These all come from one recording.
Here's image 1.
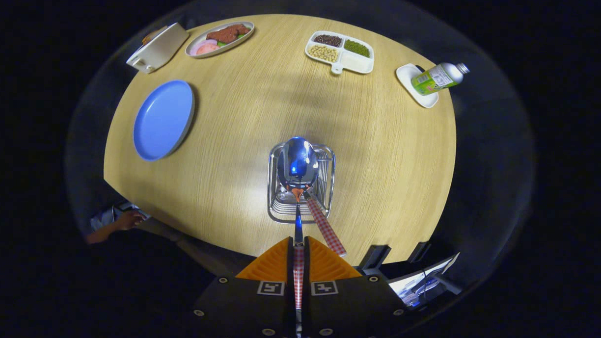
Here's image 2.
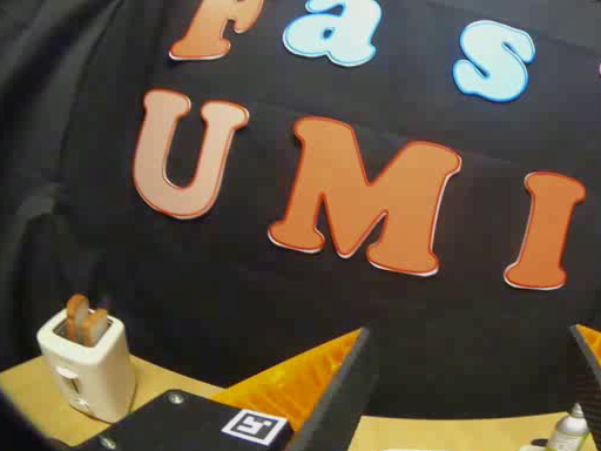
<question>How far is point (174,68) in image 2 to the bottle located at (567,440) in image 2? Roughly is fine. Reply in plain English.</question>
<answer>Just about 46 inches.</answer>
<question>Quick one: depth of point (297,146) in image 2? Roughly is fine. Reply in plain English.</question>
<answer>The depth is 32 inches.</answer>
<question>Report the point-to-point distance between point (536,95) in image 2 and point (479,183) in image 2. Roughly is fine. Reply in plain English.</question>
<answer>~11 inches</answer>
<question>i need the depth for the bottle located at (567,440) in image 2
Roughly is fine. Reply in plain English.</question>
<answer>Depth: 16 inches.</answer>
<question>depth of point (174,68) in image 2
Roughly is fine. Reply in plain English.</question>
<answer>The depth is 34 inches.</answer>
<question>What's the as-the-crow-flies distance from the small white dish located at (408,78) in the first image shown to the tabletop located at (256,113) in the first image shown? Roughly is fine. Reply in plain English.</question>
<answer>15 inches or so.</answer>
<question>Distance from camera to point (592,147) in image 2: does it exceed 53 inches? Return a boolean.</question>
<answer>false</answer>
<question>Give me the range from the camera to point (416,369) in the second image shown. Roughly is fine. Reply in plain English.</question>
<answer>I'd estimate 31 inches.</answer>
